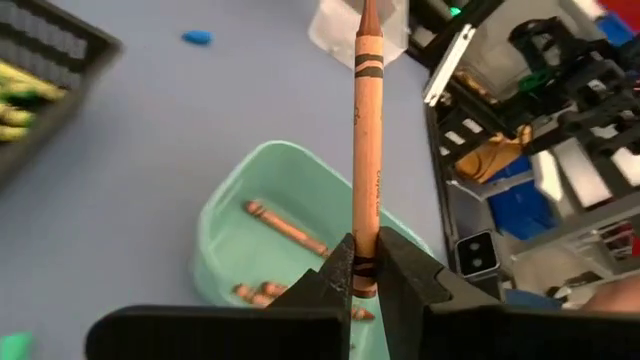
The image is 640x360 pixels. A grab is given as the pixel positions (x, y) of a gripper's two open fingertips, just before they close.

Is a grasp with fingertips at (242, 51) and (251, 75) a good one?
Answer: No

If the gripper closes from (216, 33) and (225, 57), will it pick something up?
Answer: No

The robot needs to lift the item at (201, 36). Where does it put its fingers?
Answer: [[194, 24], [201, 56]]

